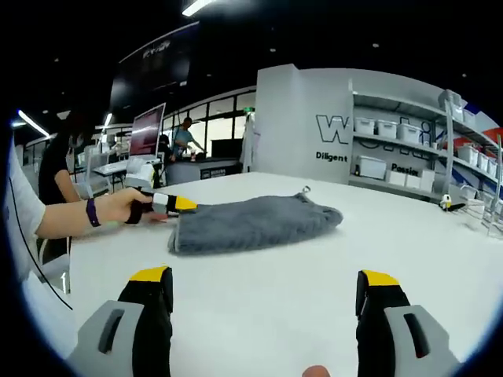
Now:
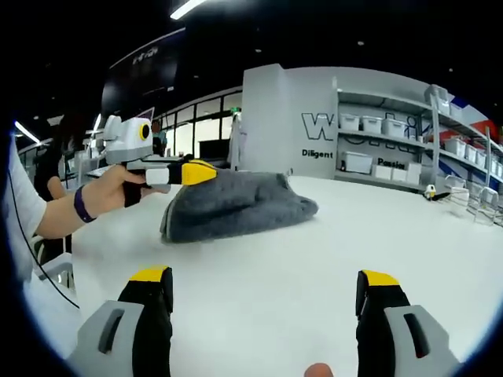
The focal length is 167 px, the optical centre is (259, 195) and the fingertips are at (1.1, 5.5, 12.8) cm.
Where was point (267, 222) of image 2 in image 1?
[288, 233]
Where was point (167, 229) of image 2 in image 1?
[175, 241]
